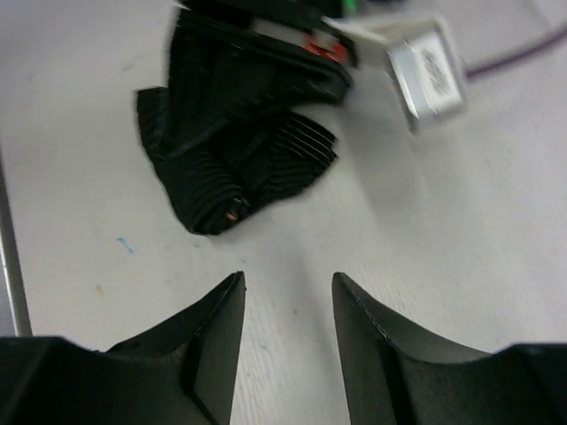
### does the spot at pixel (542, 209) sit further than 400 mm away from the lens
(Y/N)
N

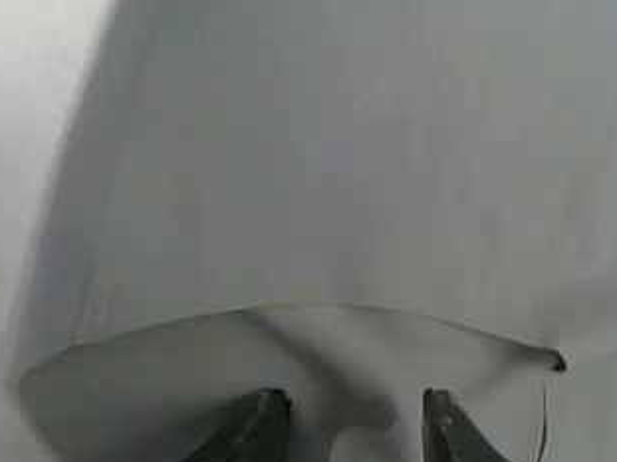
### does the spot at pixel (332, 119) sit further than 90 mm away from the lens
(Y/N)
Y

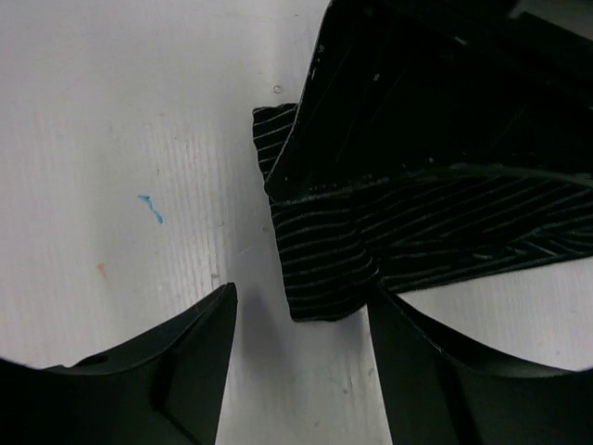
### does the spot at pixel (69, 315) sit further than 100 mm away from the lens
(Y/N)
Y

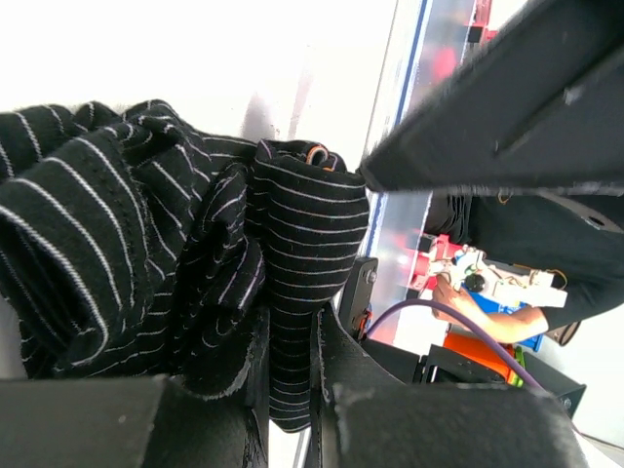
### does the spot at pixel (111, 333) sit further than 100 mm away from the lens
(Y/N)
N

